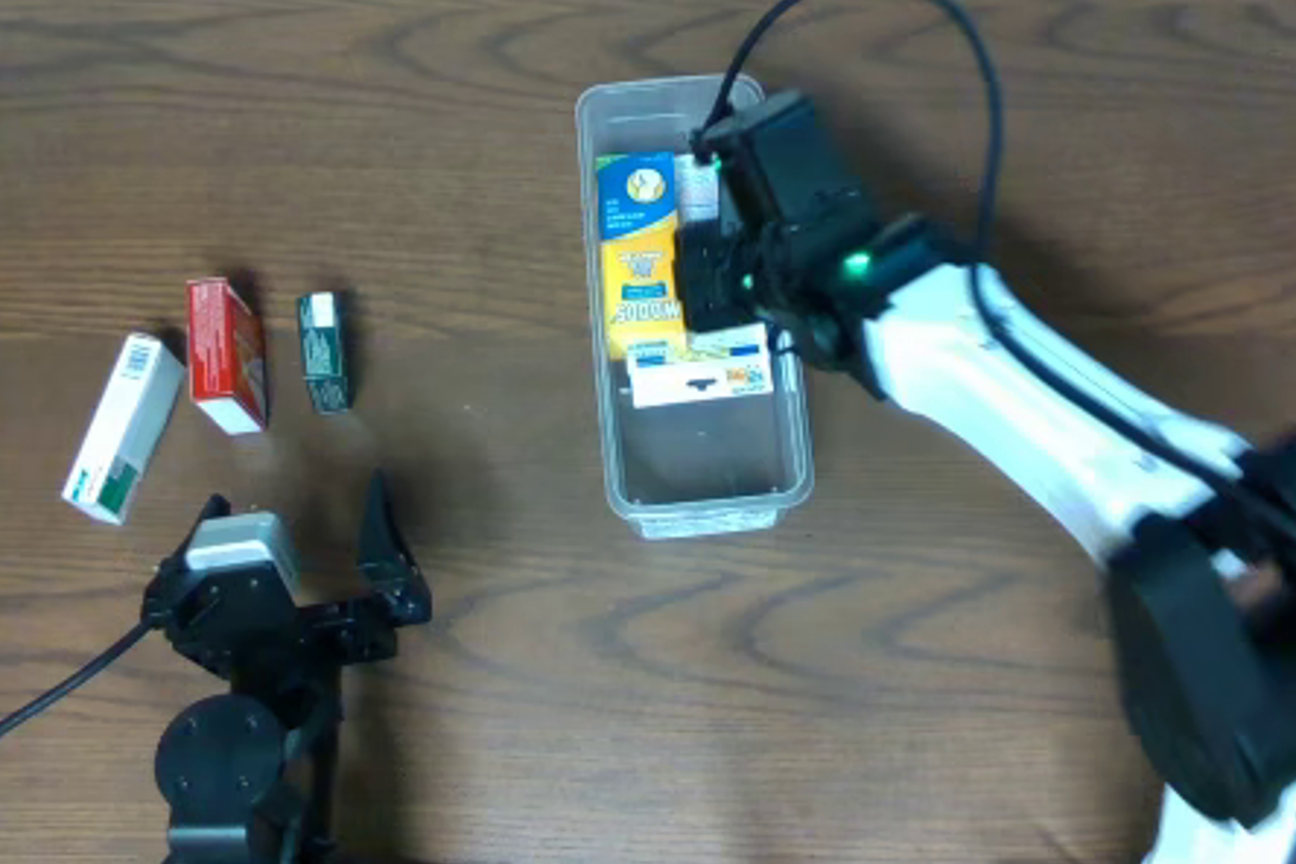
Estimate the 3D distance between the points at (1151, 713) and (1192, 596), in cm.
7.3
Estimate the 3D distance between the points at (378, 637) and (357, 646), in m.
0.018
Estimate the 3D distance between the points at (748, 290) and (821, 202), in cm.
10.0
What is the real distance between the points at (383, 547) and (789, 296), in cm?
25.2
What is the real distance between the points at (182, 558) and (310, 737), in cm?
12.6
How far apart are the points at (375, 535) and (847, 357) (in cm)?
27.1
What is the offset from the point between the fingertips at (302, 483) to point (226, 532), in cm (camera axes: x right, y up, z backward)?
-4.4, -2.9, 0.0
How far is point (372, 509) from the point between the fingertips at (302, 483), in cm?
6.1
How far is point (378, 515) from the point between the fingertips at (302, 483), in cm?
6.7
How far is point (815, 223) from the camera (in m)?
0.669
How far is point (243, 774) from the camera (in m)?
0.590
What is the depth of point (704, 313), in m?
0.789
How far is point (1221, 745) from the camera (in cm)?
47.3
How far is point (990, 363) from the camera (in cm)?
56.5
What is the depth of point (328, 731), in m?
0.688
